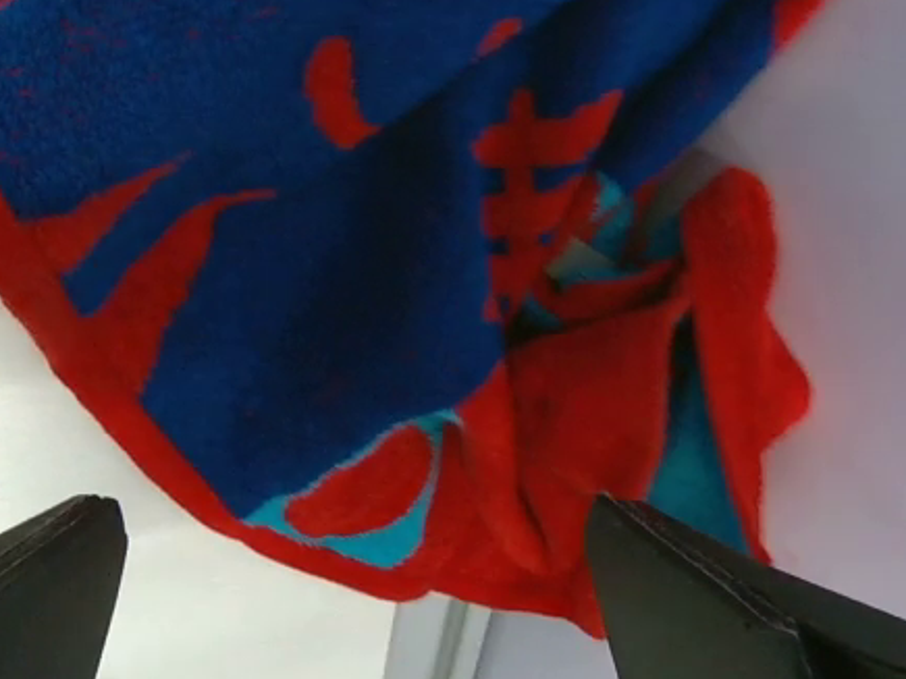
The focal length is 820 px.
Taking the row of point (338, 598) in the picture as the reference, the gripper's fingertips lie above it.
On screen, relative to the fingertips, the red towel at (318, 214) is higher.
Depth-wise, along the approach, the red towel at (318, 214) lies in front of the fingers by 0.054m.
